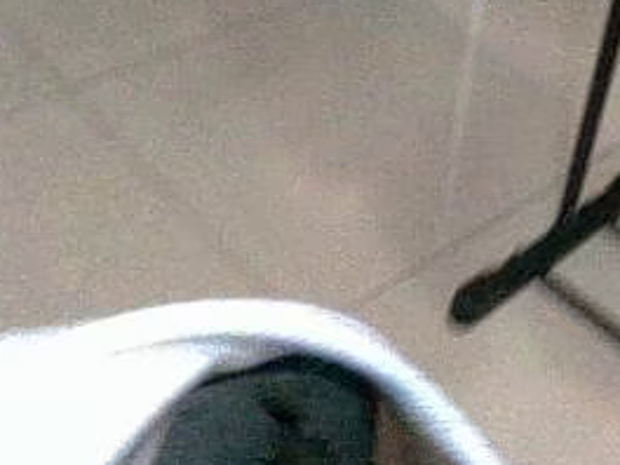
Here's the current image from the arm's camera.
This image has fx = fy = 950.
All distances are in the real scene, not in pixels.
The Euclidean distance from the point at (484, 353) to the point at (543, 304) measures 4.0 in.
In the real scene, the point at (600, 334) and the point at (590, 214) are separated by 6.5 in, point to point.
The point at (600, 334) appears at a camera distance of 40.1 in.
The point at (590, 214) lies at roughly 43.7 in from the camera.
